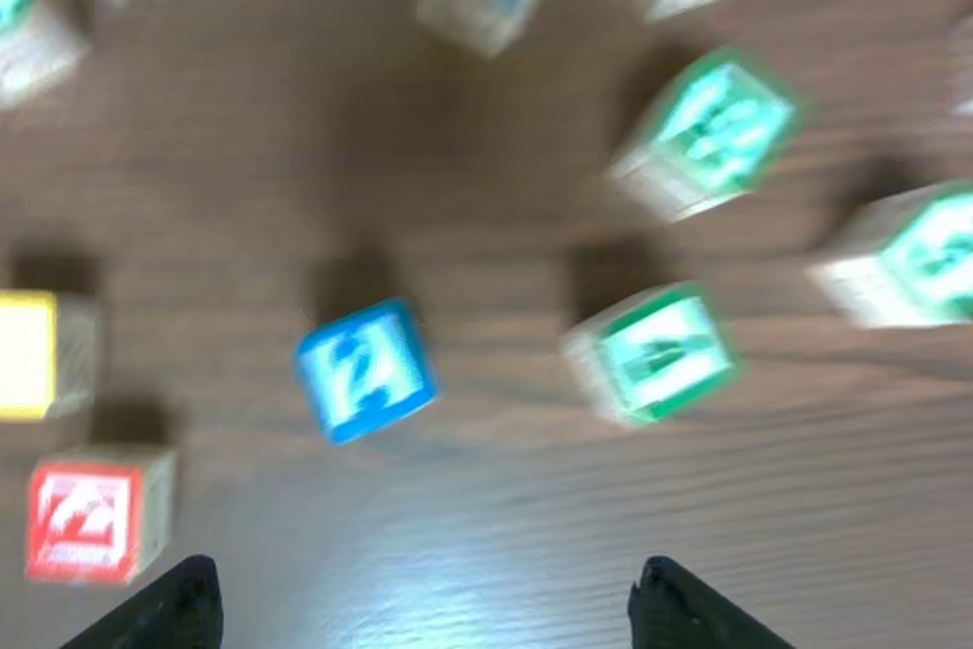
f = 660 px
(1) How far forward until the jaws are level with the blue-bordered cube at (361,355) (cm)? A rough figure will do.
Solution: 9
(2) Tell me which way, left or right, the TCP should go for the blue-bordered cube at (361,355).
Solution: left
